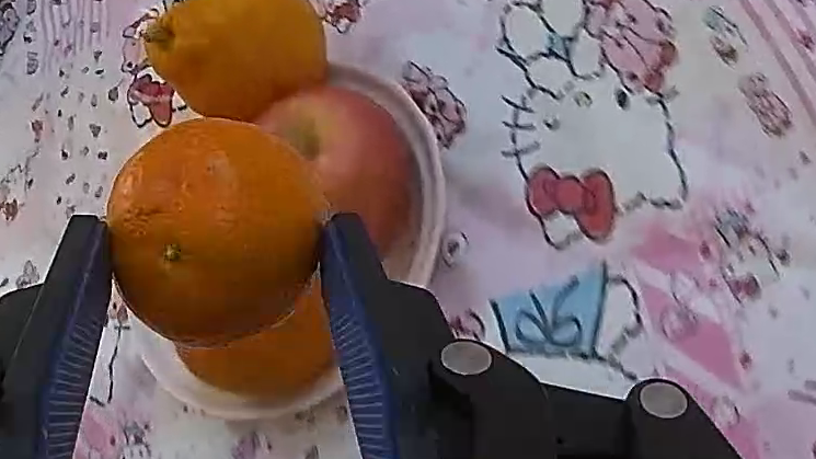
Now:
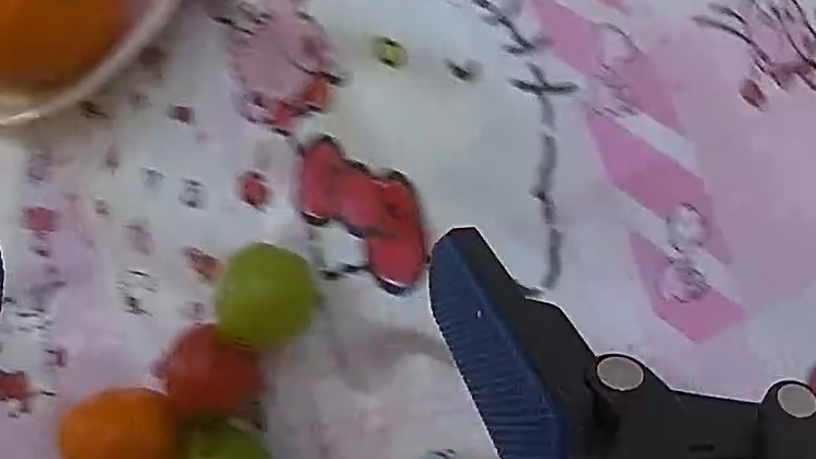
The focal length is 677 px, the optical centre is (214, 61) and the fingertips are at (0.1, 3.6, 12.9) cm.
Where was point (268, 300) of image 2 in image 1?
out of view
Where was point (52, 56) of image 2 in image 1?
[269, 369]
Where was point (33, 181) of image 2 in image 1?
[237, 457]
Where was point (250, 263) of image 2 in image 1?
out of view
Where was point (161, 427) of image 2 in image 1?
out of view
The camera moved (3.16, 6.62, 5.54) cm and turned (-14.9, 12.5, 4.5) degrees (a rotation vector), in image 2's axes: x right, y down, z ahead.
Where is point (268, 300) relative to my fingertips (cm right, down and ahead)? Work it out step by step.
In image 1: out of view, so can't triangulate
Depth by eye ≈ 19.4 cm
Right of the camera ≈ 1.6 cm
Down from the camera ≈ 7.2 cm
From the fingertips = (right, down, depth) - fingertips = (1.6, 7.2, 19.4) - (0.1, 3.6, 12.9) = (1.5, 3.6, 6.5) cm
Between the fingers? no
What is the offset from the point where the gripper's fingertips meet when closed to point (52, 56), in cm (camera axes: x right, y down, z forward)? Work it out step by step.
In image 1: (269, 369)
Lens distortion: too large to triangulate
Depth by eye ≈ 24.1 cm
Right of the camera = (x - centre x) * depth / focal length = (52 - 214) * 24.1 / 677 = -5.8 cm
Down from the camera = (y - centre y) * depth / focal length = (56 - 61) * 24.1 / 677 = -0.2 cm
From the fingertips = (right, down, depth) - fingertips = (-5.8, -0.2, 24.1) - (0.1, 3.6, 12.9) = (-5.9, -3.8, 11.2) cm
Between the fingers? no
